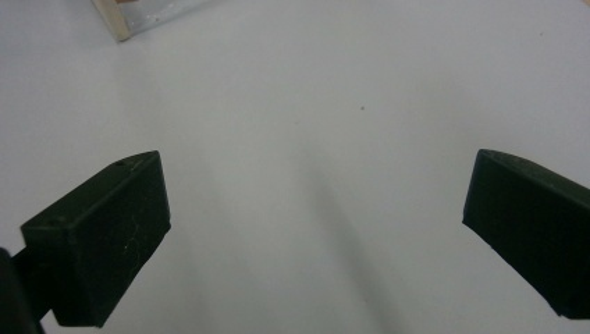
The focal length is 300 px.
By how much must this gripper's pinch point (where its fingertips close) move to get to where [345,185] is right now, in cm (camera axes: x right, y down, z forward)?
(2.3, 0.5, 7.4)

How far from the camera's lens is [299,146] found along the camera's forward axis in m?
0.197

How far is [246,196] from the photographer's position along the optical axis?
7.32 inches

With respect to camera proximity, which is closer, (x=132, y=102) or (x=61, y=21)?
(x=132, y=102)

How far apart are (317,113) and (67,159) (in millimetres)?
171

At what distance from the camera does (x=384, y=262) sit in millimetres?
169

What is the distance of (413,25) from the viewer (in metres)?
0.230

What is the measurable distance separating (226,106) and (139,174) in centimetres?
14.4

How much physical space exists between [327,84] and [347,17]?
6.5cm

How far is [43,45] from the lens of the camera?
0.240 meters

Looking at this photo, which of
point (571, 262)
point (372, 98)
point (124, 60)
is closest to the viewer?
point (571, 262)

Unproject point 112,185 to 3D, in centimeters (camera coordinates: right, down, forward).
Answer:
(-4.0, 0.4, 6.7)

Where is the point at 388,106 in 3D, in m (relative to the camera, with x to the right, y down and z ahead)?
(0.064, -0.041, 0.206)

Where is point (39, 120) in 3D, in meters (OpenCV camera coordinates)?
(-0.182, -0.033, 0.214)

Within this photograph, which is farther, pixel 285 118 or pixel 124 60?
pixel 124 60

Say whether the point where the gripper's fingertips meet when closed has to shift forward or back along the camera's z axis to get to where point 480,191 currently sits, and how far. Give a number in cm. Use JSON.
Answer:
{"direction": "back", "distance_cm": 2.8}

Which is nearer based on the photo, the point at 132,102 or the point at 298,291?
the point at 298,291

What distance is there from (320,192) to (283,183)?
2.4 centimetres

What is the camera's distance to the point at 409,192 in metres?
0.183

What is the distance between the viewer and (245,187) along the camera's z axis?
0.188 meters

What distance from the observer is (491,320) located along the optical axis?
15.6 cm

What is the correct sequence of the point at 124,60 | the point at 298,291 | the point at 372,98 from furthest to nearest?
the point at 124,60 > the point at 372,98 > the point at 298,291

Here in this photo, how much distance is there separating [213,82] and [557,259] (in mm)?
209

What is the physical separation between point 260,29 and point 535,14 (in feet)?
0.688

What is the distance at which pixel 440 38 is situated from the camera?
0.225 meters

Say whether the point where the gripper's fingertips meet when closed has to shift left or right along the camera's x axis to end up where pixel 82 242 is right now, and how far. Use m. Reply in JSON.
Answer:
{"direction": "left", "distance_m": 0.048}

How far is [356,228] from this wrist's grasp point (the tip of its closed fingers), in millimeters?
76
